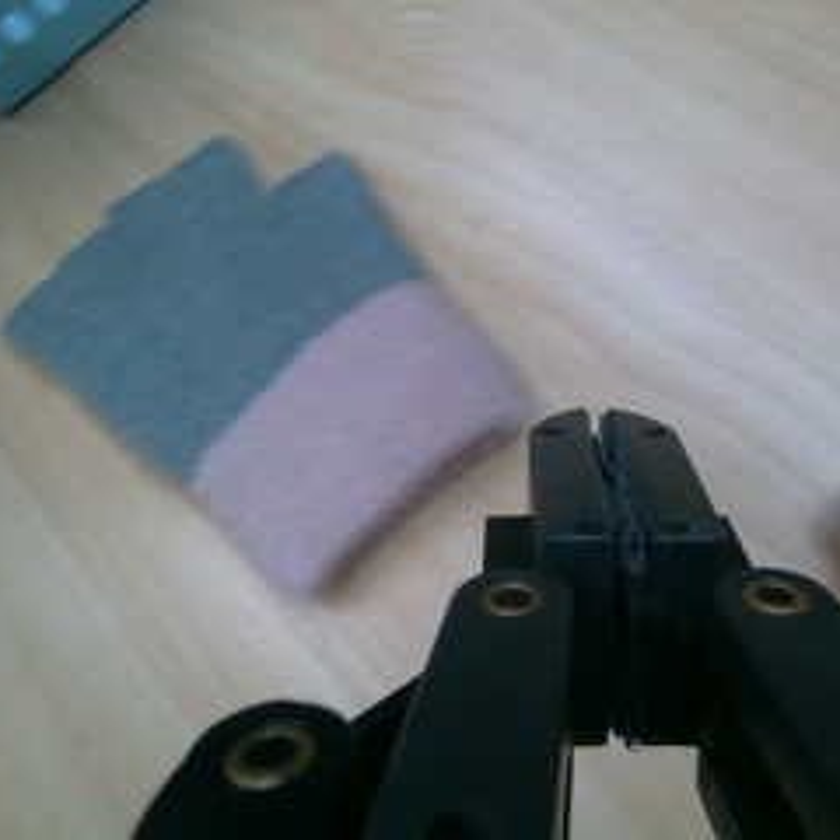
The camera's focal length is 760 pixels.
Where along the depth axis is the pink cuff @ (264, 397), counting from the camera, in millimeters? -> The pink cuff @ (264, 397) sits about 206 millimeters away.
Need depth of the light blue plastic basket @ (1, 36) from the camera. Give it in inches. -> Approximately 10.2 inches.
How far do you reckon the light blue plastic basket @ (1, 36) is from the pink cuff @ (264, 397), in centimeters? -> Estimated: 17.4 centimeters.
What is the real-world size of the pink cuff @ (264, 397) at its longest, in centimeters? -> around 8.3 centimeters
